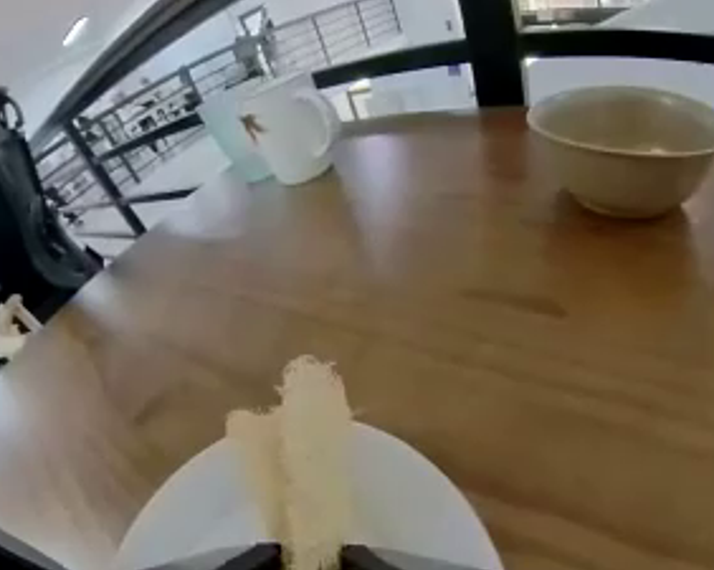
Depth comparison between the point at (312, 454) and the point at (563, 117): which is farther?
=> point at (563, 117)
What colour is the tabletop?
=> The tabletop is brown.
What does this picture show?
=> A wooden table by a dark railing holds a bowl, a mug beside a pale green cup, and a round white plate, with pale, fuzzy-edged long pieces in front of the camera.
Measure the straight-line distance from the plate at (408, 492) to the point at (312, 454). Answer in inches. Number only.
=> 1.5
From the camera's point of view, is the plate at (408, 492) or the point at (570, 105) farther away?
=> point at (570, 105)
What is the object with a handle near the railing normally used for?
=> It is normally used for drinking, often hot drinks such as tea or coffee.
